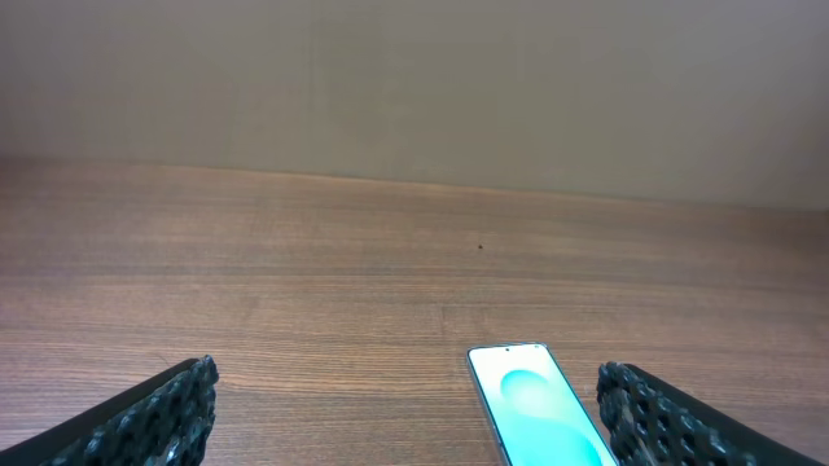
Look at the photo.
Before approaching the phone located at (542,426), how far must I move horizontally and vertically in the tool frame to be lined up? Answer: Right: 0.085 metres / down: 0.166 metres.
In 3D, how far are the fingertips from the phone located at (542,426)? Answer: About 0.223 metres.
